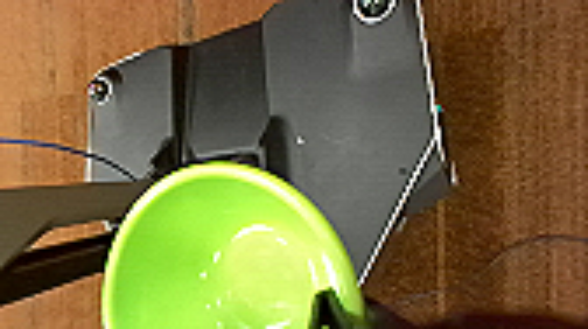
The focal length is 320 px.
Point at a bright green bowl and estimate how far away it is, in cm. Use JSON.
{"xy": [229, 253], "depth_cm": 17.6}
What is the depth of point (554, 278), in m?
0.60
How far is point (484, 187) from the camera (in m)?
0.64
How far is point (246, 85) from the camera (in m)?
0.53
